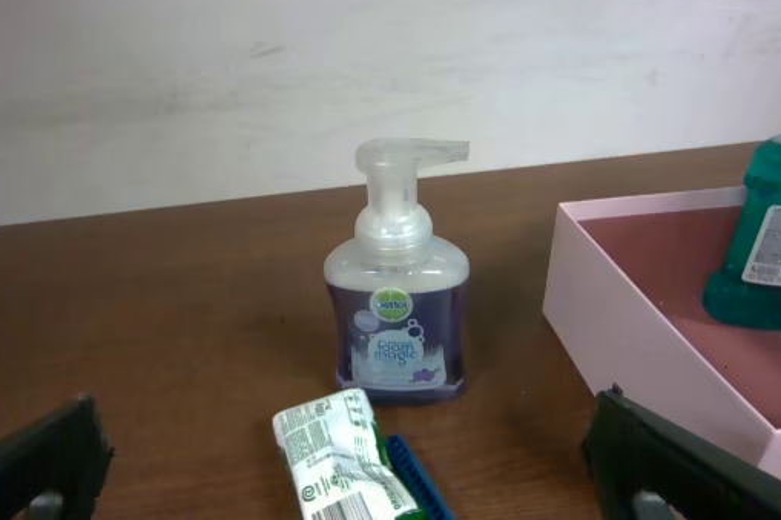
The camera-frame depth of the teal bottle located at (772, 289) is 32.3 centimeters.
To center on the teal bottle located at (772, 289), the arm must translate right.
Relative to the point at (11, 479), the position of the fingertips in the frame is higher.
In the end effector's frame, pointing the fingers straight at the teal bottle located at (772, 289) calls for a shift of 27.7 centimeters right and 9.6 centimeters down.
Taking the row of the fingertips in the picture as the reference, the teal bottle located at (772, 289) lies above it.
